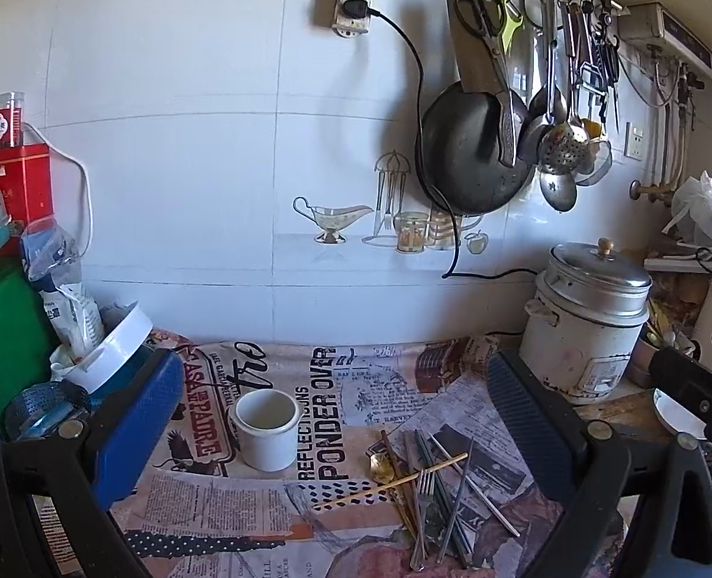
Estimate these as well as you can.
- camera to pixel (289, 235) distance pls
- about 60.4 centimeters
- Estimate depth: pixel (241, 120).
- about 50.8 centimeters
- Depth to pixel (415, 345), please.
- about 72.9 centimeters
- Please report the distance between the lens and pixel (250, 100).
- about 49.7 centimeters
